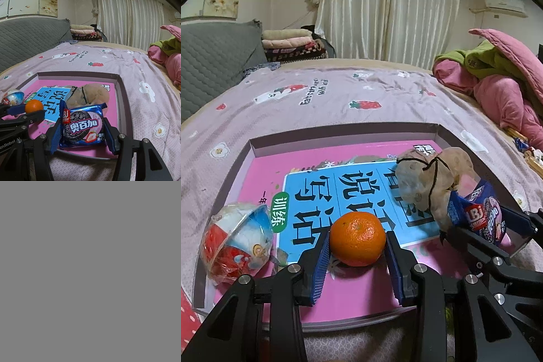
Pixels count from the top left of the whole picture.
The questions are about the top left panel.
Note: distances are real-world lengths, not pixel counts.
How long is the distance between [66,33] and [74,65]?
55.84 inches

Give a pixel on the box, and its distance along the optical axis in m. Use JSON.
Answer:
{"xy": [124, 100], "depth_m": 0.166}

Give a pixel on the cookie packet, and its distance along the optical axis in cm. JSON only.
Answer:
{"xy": [83, 125], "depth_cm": 9.8}

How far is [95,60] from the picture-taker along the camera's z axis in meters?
0.450

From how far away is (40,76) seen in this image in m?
0.290

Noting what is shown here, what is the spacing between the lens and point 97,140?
90 millimetres

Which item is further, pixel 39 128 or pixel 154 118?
pixel 154 118

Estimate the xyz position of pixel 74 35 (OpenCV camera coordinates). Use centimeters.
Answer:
(-33.0, -121.9, 157.8)

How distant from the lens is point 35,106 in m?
0.130

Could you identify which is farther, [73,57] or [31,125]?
[73,57]

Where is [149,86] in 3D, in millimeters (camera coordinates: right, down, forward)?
(213, -18, 253)

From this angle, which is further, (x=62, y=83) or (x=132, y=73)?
(x=132, y=73)

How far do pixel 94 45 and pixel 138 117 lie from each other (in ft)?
3.143

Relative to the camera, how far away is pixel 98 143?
3.49 inches

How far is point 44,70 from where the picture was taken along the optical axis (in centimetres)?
35.6

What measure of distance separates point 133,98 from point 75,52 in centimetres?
53.6

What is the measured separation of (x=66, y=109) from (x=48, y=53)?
696 mm

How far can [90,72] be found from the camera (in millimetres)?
261

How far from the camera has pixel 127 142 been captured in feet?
0.204
